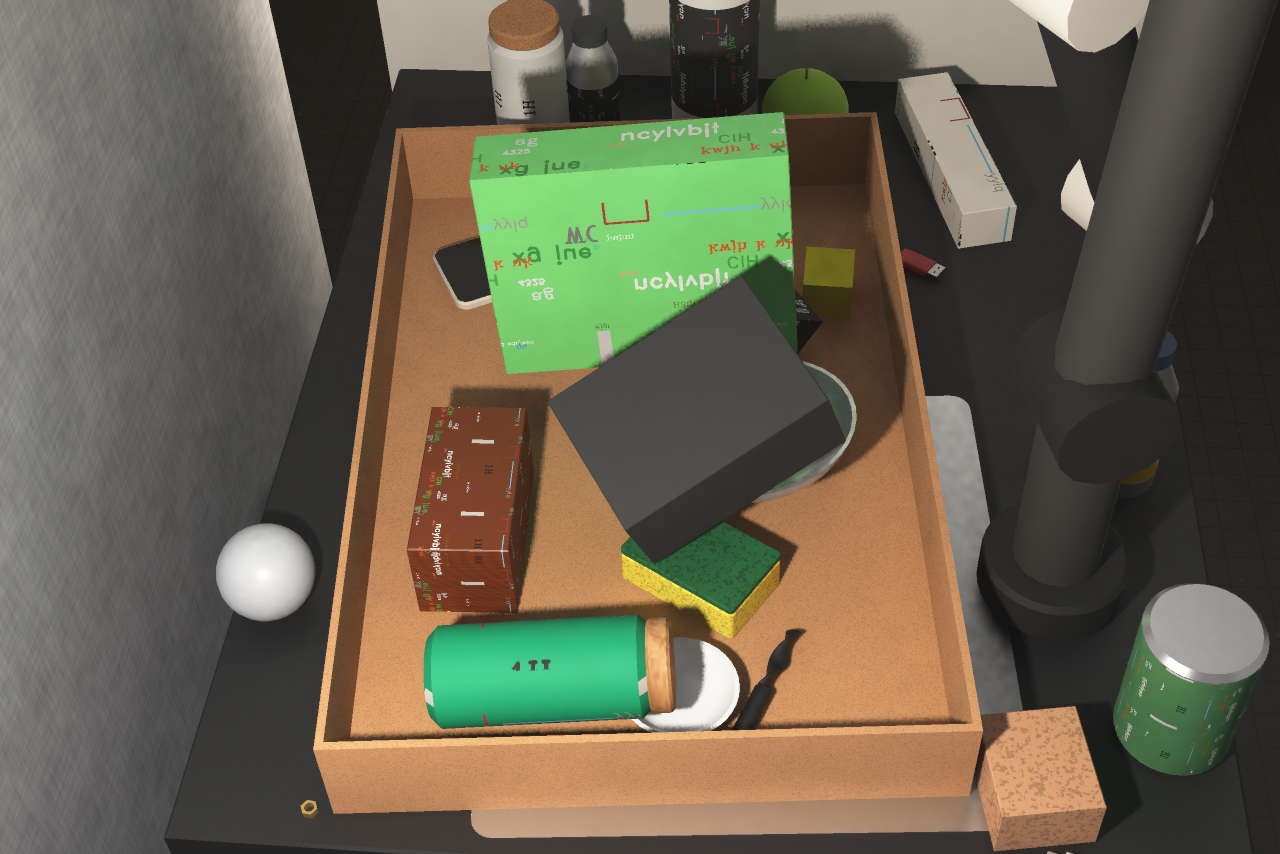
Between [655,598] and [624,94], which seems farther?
[624,94]

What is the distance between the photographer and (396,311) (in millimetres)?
1370

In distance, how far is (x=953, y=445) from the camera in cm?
127.7

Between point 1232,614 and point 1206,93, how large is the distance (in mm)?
341

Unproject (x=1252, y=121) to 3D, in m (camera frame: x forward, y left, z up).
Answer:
(3.006, -1.071, 0.534)

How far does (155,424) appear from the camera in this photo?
1360mm

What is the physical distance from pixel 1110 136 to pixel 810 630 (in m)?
0.377

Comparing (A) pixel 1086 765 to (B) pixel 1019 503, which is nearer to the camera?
(A) pixel 1086 765

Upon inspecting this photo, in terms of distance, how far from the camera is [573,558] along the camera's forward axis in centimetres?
121.2

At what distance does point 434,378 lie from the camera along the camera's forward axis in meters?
1.337

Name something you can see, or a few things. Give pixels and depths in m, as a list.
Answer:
- jar [549, 671]: 1.055 m

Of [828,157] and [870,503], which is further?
[828,157]

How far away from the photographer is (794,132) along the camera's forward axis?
4.712 feet

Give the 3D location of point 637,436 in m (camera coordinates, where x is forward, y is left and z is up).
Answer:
(1.103, 0.002, -0.006)

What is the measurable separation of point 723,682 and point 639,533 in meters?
0.116

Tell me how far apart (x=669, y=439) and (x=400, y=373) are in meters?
0.323

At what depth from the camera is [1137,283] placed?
94.3 centimetres

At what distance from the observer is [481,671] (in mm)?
1058
